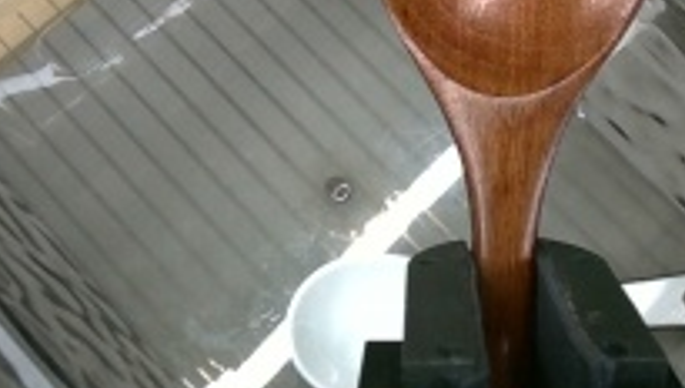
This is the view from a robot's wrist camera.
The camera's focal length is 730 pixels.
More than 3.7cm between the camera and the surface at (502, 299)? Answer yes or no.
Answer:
yes
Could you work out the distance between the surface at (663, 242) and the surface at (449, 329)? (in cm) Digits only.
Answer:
16.5
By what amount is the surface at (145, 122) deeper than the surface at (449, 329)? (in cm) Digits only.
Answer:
16.6
